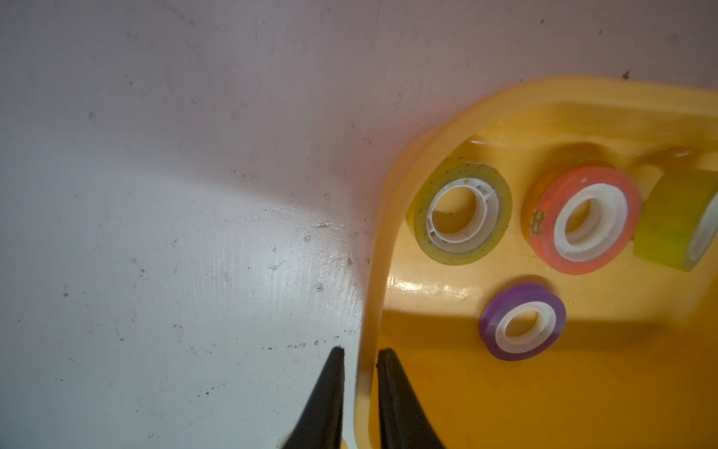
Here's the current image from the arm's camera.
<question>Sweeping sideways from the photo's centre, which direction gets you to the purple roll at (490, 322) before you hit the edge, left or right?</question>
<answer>right</answer>
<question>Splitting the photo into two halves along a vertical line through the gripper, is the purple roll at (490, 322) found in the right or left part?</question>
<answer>right</answer>
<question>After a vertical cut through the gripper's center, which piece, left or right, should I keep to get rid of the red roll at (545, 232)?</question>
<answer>left</answer>
